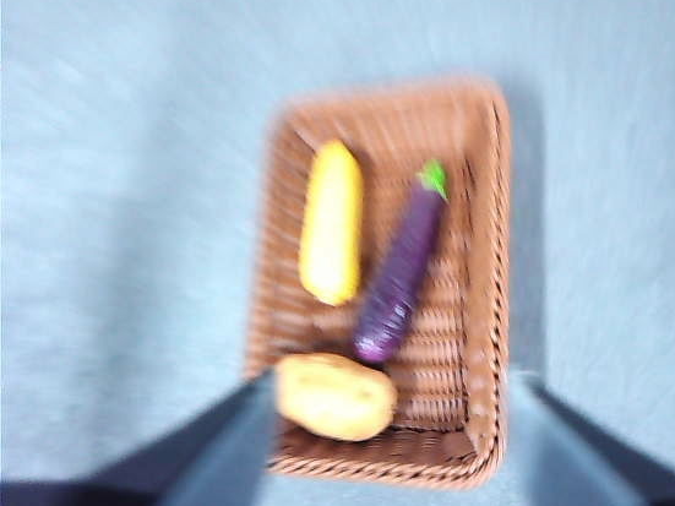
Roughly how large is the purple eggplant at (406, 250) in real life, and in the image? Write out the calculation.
Actual span ≈ 17.3 cm
Edge pixels: (369, 362), (436, 161)
Apparent span = √((436 − 369)² + (362 − 161)²) = 212 px
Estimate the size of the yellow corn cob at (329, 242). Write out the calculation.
Actual span ≈ 13.8 cm
Edge pixels: (328, 303), (333, 141)
Apparent span = √((333 − 328)² + (303 − 141)²) = 162 px
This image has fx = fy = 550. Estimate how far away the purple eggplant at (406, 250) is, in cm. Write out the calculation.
Depth = focal length × actual span ÷ apparent span = 550 × 17.3 ÷ 212 = 44.9 cm
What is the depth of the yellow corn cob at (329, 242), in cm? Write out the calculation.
Depth = focal length × actual span ÷ apparent span = 550 × 13.8 ÷ 162 = 46.9 cm
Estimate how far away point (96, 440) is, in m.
0.49
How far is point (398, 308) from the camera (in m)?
0.41
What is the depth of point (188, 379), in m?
0.49
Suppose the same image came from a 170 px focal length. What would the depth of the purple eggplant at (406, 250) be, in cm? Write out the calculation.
Depth = focal length × actual span ÷ apparent span = 170 × 17.3 ÷ 212 = 13.9 cm
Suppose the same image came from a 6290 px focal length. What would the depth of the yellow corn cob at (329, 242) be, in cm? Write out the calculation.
Depth = focal length × actual span ÷ apparent span = 6290 × 13.8 ÷ 162 = 535.8 cm
